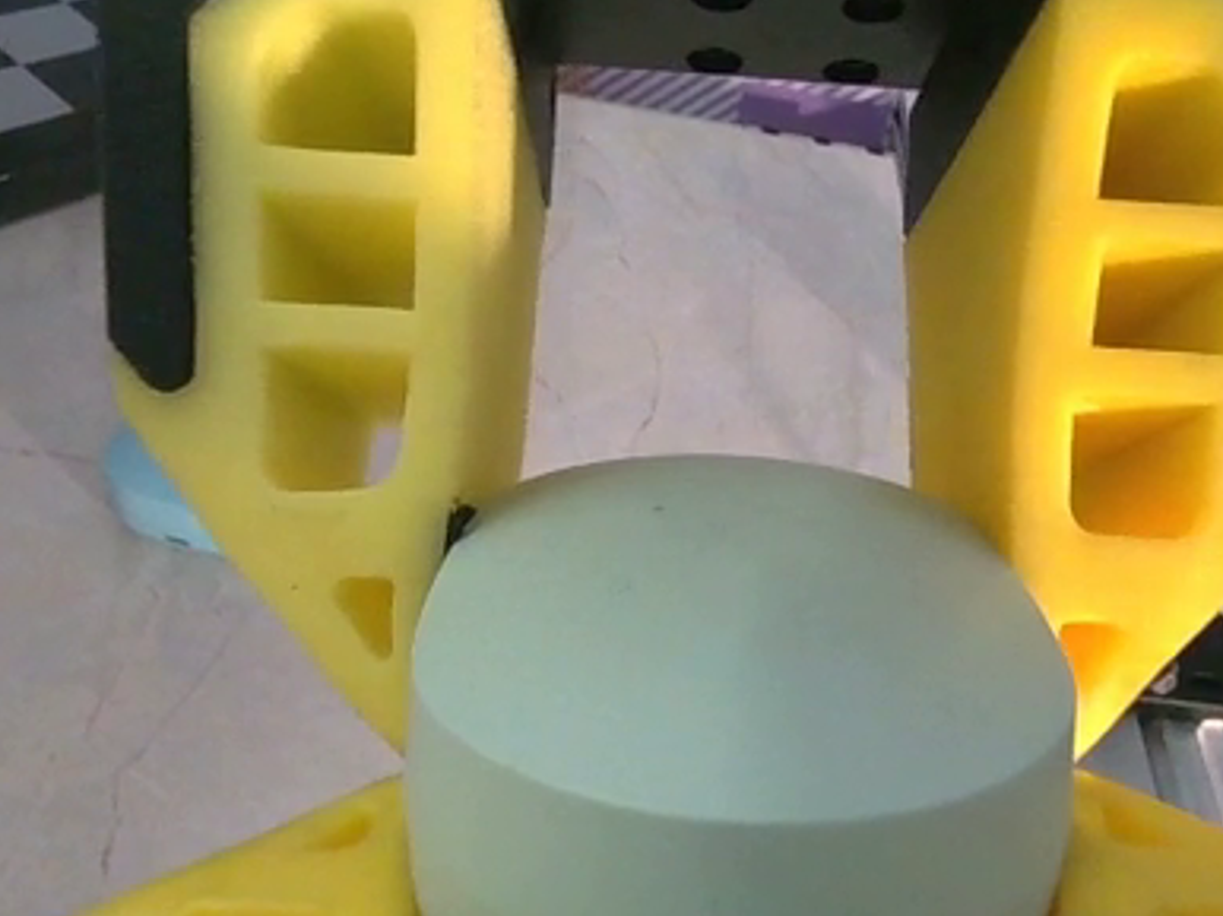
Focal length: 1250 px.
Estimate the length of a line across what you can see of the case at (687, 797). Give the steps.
True span ≈ 3.6 cm
Endpoints: (407, 797), (1072, 797)
Span in the image = 1072 − 407 = 665 px
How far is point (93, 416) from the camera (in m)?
0.417
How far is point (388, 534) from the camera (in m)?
0.087
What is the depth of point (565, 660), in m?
0.068
